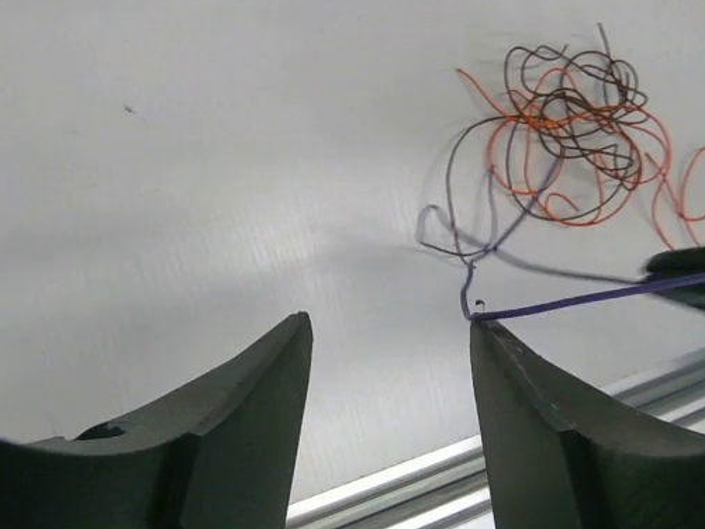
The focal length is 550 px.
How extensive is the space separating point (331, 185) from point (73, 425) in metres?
0.219

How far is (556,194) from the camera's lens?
42.0 centimetres

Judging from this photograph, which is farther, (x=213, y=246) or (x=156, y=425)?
(x=213, y=246)

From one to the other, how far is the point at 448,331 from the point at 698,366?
0.242 meters

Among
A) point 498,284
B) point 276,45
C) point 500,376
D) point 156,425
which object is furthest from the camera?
point 498,284

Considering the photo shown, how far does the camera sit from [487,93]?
0.406 meters

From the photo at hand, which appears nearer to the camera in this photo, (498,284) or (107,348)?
(107,348)

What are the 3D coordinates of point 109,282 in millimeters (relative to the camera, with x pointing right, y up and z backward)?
(-151, -11, -345)

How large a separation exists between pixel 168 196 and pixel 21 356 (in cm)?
12.7

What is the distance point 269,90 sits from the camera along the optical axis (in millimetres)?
369

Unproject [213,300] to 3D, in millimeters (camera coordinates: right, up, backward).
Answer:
(-92, -24, -360)

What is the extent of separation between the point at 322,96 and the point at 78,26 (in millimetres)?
153

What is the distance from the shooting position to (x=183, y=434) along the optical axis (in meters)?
0.072

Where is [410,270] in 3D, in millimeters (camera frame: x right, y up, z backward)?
(38, -5, -392)

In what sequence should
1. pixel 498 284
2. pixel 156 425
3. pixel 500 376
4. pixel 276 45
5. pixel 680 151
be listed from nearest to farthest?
pixel 156 425, pixel 500 376, pixel 276 45, pixel 498 284, pixel 680 151

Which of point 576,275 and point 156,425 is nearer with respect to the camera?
point 156,425

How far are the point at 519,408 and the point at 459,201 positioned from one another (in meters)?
0.326

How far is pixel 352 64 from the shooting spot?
382 millimetres

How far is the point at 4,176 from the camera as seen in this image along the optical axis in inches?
13.07

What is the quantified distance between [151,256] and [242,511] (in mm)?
291

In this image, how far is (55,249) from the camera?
33.8cm

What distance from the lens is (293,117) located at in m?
0.372

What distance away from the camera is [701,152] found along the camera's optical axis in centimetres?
45.5
